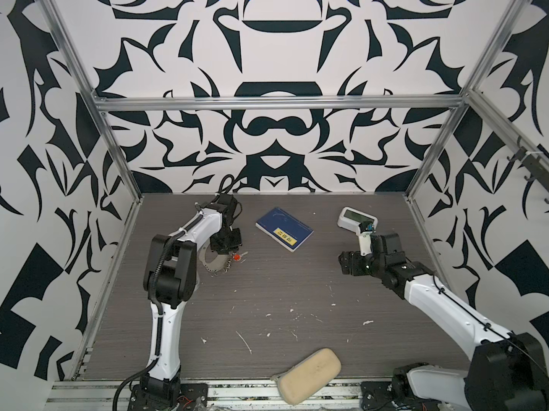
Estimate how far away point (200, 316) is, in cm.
90.3
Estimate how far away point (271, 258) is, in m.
1.042
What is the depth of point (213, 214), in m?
0.736
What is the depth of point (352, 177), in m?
1.223
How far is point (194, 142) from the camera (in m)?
1.083
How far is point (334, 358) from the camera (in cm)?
78.4
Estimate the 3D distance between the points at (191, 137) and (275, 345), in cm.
76.8
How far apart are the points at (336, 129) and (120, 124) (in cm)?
76.7
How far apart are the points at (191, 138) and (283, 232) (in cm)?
48.6
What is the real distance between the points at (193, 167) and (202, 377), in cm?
75.8
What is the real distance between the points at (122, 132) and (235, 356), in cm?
84.7
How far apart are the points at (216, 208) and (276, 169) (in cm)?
48.4
